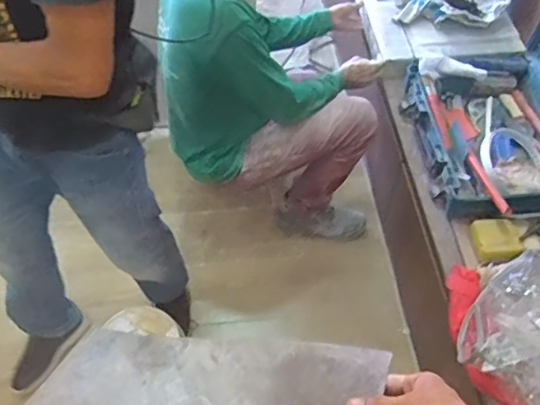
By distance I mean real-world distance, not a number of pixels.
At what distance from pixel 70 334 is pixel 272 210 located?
69.1cm

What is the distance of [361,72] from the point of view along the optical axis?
5.100ft

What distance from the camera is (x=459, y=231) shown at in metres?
1.333

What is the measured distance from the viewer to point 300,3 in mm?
2683

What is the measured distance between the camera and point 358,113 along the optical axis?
4.667 ft

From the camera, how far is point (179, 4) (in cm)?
124.9

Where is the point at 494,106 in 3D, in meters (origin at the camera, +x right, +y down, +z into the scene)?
(0.606, -0.258, 1.512)

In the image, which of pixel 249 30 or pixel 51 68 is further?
pixel 249 30

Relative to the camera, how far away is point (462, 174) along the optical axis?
4.458 feet

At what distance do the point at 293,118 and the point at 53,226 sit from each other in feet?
2.240

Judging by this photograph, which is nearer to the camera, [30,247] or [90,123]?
[90,123]

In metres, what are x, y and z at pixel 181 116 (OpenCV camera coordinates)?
(-0.226, -0.219, 1.415)

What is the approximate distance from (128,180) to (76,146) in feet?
0.382

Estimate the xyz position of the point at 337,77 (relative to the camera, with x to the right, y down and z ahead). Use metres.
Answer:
(0.181, -0.333, 1.490)

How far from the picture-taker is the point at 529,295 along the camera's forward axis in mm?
1176

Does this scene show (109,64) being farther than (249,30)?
No

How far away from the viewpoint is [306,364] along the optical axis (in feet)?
1.924

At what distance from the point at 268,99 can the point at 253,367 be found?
0.867 m

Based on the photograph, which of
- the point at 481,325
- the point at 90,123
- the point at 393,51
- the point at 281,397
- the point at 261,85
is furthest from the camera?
the point at 393,51

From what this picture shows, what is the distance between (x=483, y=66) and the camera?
5.137ft

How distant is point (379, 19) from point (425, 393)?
144.7 centimetres

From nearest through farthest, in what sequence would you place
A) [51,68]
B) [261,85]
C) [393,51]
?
[51,68] → [261,85] → [393,51]

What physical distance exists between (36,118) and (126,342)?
41.9 cm
